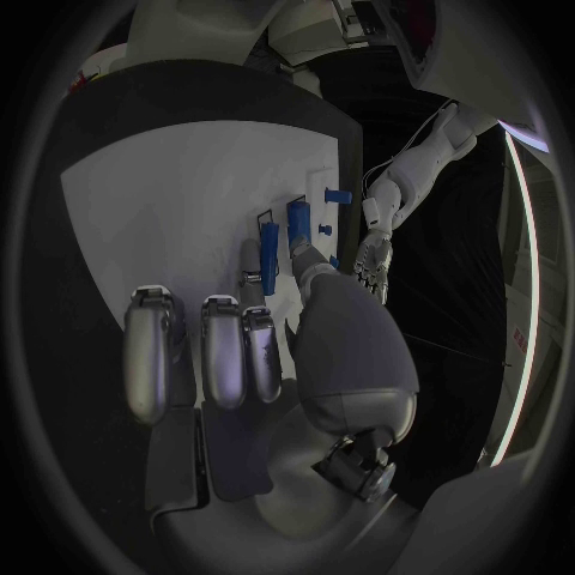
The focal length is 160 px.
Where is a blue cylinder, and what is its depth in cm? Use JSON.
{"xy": [298, 212], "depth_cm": 14.9}
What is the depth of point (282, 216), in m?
0.150
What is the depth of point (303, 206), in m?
0.151
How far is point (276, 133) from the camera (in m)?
0.138
